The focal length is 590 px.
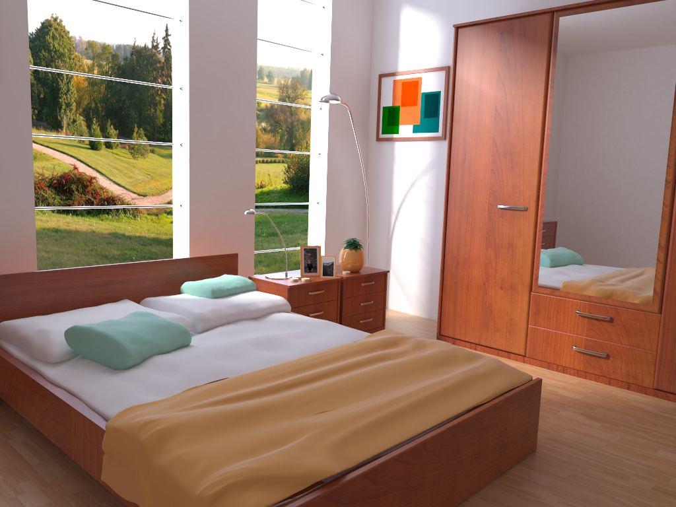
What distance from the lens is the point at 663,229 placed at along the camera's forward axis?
2.87 m

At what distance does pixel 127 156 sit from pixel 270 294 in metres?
2.91

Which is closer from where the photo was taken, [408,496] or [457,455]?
[408,496]

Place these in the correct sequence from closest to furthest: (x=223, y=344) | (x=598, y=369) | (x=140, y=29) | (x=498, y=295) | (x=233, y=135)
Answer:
1. (x=223, y=344)
2. (x=598, y=369)
3. (x=498, y=295)
4. (x=233, y=135)
5. (x=140, y=29)

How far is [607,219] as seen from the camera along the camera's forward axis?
3045mm

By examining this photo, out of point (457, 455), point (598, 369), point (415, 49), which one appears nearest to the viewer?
point (457, 455)

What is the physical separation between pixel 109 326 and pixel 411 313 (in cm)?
269

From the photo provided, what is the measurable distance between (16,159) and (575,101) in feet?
9.43

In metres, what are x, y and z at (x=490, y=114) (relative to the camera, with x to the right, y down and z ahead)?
(0.90, -0.82, 3.47)

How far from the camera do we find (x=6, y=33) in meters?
2.77

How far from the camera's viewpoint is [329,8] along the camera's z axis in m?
4.28

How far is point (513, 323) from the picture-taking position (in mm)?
3462

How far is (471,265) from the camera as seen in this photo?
3.63m

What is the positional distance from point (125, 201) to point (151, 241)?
454 millimetres

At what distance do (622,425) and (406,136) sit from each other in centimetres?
259

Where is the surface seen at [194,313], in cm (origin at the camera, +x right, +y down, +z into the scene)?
(-68, 29, 278)

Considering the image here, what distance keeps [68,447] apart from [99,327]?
0.48 m

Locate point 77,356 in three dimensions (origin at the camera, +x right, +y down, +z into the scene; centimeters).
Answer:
(-103, 41, 232)

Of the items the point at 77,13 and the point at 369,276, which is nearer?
the point at 369,276

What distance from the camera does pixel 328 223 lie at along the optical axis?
451cm

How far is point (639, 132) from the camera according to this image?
2.91m

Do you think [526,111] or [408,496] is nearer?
[408,496]

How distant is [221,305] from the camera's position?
2931 mm
